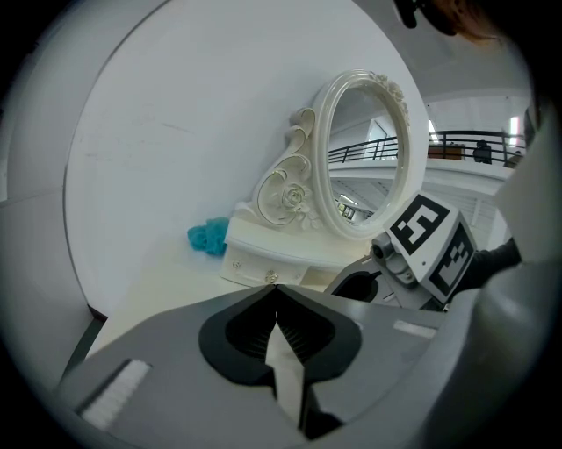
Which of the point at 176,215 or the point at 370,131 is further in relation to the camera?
the point at 370,131

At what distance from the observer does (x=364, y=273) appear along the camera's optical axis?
5.69 inches

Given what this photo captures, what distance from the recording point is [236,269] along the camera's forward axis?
0.722 feet

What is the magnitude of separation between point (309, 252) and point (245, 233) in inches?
5.92

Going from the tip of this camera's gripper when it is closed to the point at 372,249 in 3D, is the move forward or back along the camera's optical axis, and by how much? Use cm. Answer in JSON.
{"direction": "forward", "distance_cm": 3.2}

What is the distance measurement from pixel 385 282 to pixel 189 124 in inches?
18.60

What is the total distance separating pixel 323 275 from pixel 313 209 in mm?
222

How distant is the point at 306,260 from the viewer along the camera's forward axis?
23.7cm

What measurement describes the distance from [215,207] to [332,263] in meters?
0.310

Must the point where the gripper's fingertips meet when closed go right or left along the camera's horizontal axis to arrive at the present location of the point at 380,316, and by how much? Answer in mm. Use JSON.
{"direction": "right", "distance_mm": 44}

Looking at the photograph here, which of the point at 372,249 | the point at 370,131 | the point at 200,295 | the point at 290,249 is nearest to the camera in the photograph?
the point at 372,249

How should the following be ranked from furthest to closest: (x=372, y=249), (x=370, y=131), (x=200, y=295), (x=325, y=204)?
1. (x=370, y=131)
2. (x=325, y=204)
3. (x=200, y=295)
4. (x=372, y=249)

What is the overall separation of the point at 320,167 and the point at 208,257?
0.342 metres

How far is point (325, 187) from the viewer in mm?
337

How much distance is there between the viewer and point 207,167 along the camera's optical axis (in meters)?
0.290

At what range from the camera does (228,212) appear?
33.1 centimetres

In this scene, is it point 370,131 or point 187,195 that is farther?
point 370,131

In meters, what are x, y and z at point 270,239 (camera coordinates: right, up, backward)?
(-0.015, -0.034, -0.270)

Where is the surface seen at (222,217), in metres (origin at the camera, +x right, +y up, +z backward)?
(-0.136, 0.014, -0.316)

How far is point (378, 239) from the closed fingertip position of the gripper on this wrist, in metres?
0.113

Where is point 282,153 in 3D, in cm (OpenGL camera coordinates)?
(1.3, 18.9, -33.0)

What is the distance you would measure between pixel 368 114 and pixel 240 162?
5382mm

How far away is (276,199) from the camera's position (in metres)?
0.321

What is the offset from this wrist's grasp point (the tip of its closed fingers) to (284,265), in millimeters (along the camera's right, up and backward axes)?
(6, -24, -129)

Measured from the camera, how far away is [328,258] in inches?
11.65

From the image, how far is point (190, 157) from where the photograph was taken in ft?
0.889

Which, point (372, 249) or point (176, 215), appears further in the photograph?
point (176, 215)
